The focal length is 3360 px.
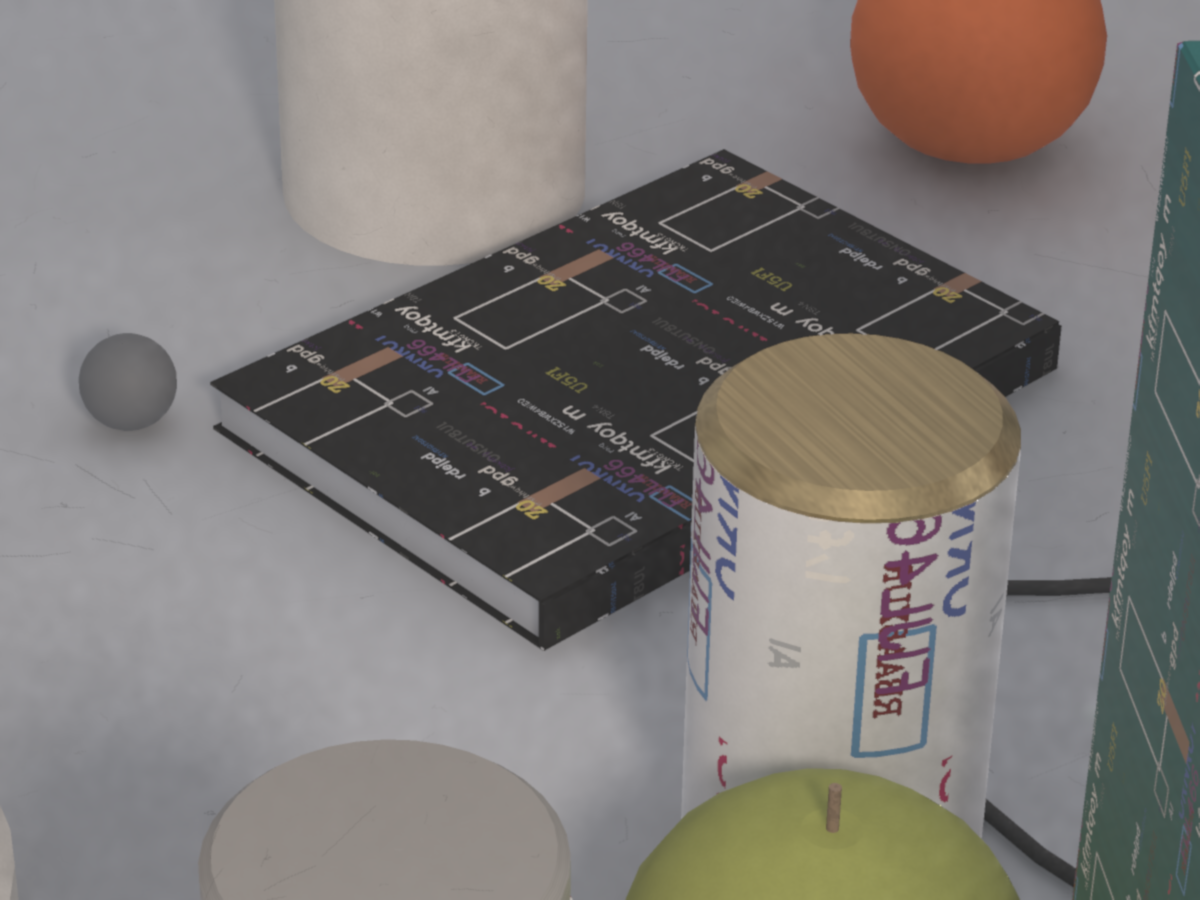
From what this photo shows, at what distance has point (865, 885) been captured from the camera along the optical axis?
24.79 inches

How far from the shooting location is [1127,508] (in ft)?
1.779

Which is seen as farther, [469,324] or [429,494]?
[469,324]

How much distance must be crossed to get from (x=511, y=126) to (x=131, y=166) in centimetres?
13.2

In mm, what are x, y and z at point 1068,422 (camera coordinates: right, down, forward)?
(125, -7, 899)

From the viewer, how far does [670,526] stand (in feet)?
2.725

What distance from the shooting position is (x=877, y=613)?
2.191 feet

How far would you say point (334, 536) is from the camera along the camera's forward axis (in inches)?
33.49

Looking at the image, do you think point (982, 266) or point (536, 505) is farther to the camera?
point (982, 266)

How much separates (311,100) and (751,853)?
1.226ft

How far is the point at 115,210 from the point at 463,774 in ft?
1.589

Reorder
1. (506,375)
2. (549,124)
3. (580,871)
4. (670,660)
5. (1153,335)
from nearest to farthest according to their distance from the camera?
1. (1153,335)
2. (580,871)
3. (670,660)
4. (506,375)
5. (549,124)

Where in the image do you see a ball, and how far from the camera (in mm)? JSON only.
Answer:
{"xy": [127, 382], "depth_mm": 872}

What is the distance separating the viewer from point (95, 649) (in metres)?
0.810

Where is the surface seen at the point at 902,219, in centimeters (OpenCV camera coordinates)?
(8.9, -6.8, 98.8)

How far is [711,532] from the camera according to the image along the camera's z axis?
679 mm

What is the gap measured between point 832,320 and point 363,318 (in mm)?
127

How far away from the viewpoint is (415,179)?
0.946 m
